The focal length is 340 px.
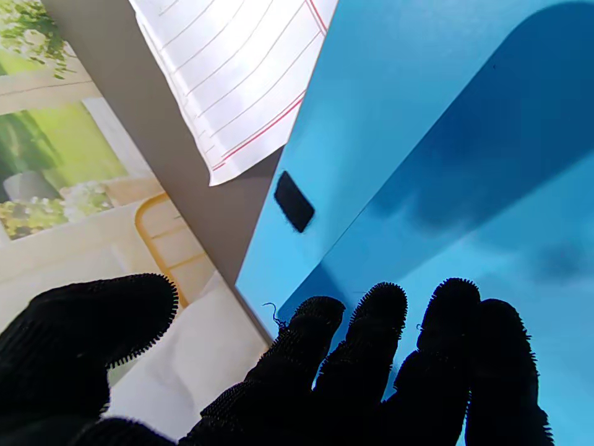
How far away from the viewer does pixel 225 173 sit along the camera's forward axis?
322 mm

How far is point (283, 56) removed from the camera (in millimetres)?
202

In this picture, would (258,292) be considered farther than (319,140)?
Yes

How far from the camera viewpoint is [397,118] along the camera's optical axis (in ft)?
0.333

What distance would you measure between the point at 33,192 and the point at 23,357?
494 millimetres

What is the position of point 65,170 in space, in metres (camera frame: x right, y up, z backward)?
(-0.324, 0.073, -0.473)

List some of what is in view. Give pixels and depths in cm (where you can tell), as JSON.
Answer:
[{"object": "documents", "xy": [234, 67], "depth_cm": 22.5}, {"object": "blue file box", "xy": [495, 155]}]

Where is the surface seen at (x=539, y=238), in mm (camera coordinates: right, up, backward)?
(101, -6, -141)

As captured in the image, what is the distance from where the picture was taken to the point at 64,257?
16.52 inches

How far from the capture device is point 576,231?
0.129 metres

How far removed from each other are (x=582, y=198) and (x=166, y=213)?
0.497 meters

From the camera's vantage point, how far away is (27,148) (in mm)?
463

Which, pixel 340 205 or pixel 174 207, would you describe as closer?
pixel 340 205

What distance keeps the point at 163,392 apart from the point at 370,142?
1.344ft

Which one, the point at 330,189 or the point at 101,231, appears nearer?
the point at 330,189

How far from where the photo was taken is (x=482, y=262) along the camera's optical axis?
166 mm

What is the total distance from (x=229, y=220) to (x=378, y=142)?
0.296 meters

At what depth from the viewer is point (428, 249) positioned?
188 mm
